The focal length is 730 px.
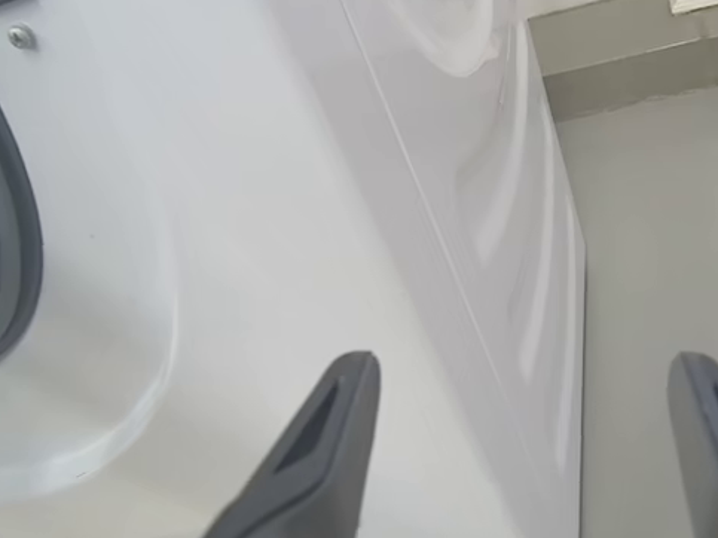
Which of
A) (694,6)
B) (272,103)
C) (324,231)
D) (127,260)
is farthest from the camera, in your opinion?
(694,6)

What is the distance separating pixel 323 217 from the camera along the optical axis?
265 millimetres

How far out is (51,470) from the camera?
1.455 ft

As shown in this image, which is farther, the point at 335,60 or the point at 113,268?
the point at 113,268

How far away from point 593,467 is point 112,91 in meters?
0.446

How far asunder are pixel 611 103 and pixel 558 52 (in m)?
0.103

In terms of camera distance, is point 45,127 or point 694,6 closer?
point 45,127

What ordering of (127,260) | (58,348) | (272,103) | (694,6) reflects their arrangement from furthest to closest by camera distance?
(694,6) > (58,348) > (127,260) > (272,103)

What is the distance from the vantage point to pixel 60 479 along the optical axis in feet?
1.429

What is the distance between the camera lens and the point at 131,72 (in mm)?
247

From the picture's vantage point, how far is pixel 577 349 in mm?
614

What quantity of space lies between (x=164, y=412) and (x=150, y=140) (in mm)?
152

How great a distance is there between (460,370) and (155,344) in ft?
0.443

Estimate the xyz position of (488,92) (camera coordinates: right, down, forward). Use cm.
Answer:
(7.9, -10.8, 44.1)

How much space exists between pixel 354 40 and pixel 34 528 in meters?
0.365

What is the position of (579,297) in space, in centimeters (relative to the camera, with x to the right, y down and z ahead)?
(20.2, 2.8, 65.2)

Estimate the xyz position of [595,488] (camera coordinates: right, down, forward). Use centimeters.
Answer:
(17.9, 16.8, 53.6)

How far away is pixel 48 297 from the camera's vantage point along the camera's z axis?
36.3 cm

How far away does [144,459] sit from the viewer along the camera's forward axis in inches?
15.58

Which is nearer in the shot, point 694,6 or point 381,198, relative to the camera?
point 381,198

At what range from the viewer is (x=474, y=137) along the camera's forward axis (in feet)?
1.312

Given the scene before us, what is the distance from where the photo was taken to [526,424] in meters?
0.411

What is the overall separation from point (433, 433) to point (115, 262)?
0.507 feet
